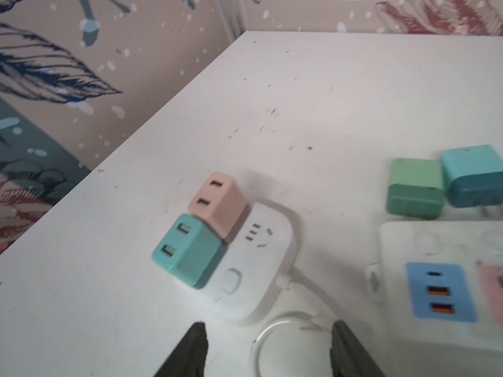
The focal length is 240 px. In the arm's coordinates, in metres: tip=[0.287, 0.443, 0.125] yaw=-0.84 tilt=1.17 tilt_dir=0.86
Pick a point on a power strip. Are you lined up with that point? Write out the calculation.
Power strip: at (500, 286)
Spot straight below the gripper: (309, 365)
Gap right in the image ≈ 0.127 m
Gap up in the image ≈ 0.030 m
Image right, in the arm's axes = (cos(yaw), sin(yaw)) = (cos(-0.84), sin(-0.84)) = (0.667, -0.745)
Image up, in the arm's axes = (-sin(yaw), cos(yaw)) = (0.745, 0.667)
Move = gap right * image right + gap up * image up = 0.127 * (0.667, -0.745) + 0.030 * (0.745, 0.667) = (0.107, -0.075) m
Target = tip + move = (0.287, 0.443) + (0.107, -0.075) = (0.394, 0.368) m
Distance to move = sqrt(0.107^2 + (-0.075)^2) = 0.131 m
Lined up (within 0.02 m)? 0.131 >= 0.02, so no
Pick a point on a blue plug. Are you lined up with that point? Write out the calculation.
Blue plug: at (476, 176)
Spot straight below the gripper: (309, 365)
Gap right in the image ≈ 0.153 m
Gap up in the image ≈ 0.112 m
Image right, in the arm's axes = (cos(yaw), sin(yaw)) = (cos(-0.84), sin(-0.84)) = (0.667, -0.745)
Image up, in the arm's axes = (-sin(yaw), cos(yaw)) = (0.745, 0.667)
Move = gap right * image right + gap up * image up = 0.153 * (0.667, -0.745) + 0.112 * (0.745, 0.667) = (0.185, -0.039) m
Target = tip + move = (0.287, 0.443) + (0.185, -0.039) = (0.472, 0.404) m
Distance to move = sqrt(0.185^2 + (-0.039)^2) = 0.189 m
Lined up (within 0.02 m)? 0.189 >= 0.02, so no
